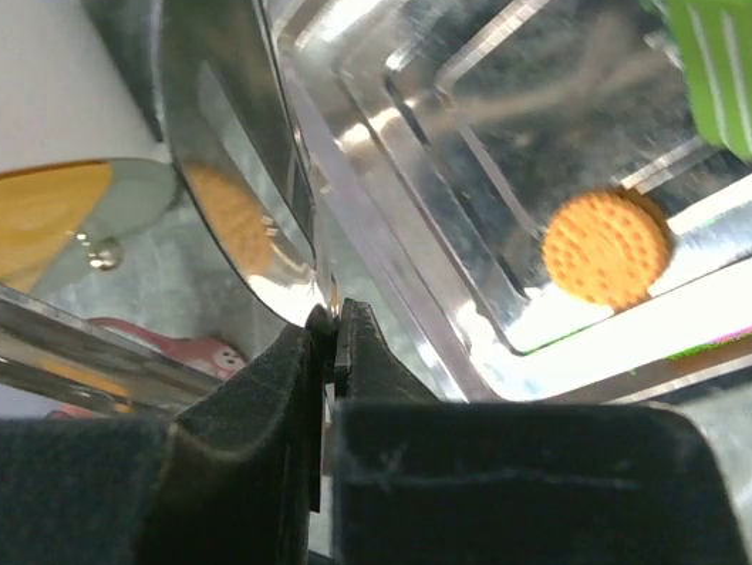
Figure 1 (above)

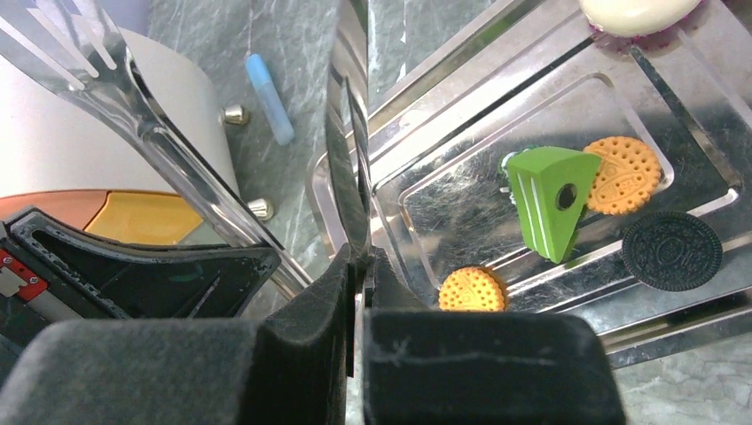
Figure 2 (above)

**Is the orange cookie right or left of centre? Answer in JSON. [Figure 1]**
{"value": "right"}

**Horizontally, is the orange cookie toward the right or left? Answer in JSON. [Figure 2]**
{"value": "right"}

